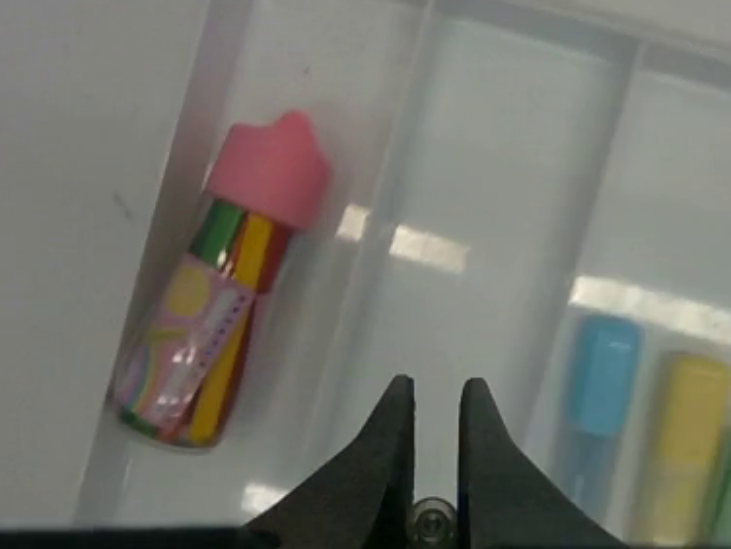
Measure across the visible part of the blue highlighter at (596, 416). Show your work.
True size ≈ 2.4 cm
Edges: (566, 410), (625, 422)
Size in pixels = √((625 - 566)² + (422 - 410)²) = 60 px
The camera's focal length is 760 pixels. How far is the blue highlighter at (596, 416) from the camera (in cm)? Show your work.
Depth = focal length · true size / size in pixels = 760 · 2.4 / 60 = 30.4 cm
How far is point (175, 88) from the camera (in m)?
0.32
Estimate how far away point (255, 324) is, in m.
0.29
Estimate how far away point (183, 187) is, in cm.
29.4
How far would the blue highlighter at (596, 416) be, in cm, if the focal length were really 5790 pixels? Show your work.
Depth = focal length · true size / size in pixels = 5790 · 2.4 / 60 = 231.6 cm
